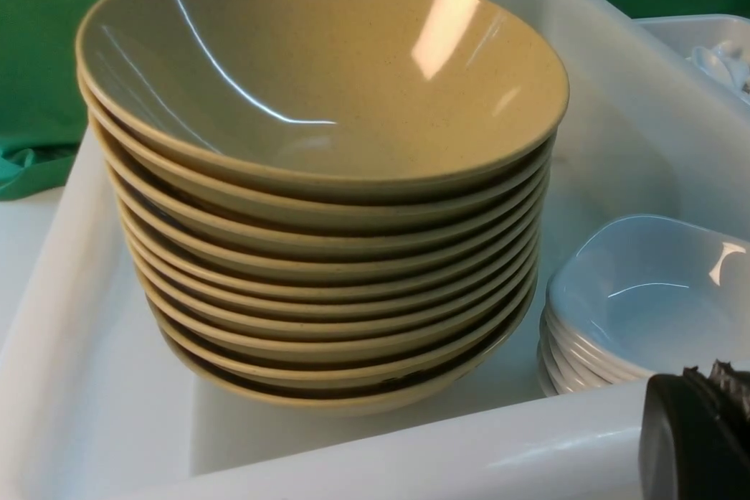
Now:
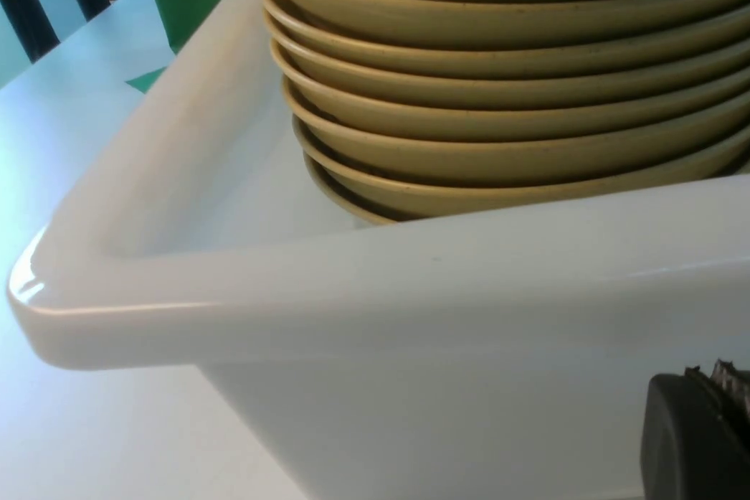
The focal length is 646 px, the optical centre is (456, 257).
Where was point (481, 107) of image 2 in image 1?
[320, 319]
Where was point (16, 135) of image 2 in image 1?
out of view
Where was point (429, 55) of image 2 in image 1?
[281, 291]
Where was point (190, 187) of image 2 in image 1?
[82, 375]
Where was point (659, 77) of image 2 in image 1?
[442, 295]
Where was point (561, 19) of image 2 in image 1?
[372, 271]
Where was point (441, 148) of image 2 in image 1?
[291, 347]
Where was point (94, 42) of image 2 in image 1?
out of view
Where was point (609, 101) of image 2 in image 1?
[410, 310]
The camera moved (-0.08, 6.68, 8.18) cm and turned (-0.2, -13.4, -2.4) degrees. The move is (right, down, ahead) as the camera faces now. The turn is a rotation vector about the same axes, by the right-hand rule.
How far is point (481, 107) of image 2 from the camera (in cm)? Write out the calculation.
Match in image 1: (320, 319)
Lens distortion: small
With the camera's turn undone = (320, 319) rotated by (0.2, 13.4, 2.4) degrees = (471, 313)
Disparity in y = 313 − 107 = 206 px
Pixels from centre = 313 − 257 = 56 px
Depth = (focal length × move down − pixels from centre × move ahead) / disparity = (646 × 6.68 − 56 × 8.18) / 206 = (4315.28 − 458.08) / 206 = 3857.2 / 206 = 18.7 cm
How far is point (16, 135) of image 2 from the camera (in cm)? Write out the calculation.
Match in image 1: out of view, so can't triangulate
Estimated depth ≈ 54.0 cm
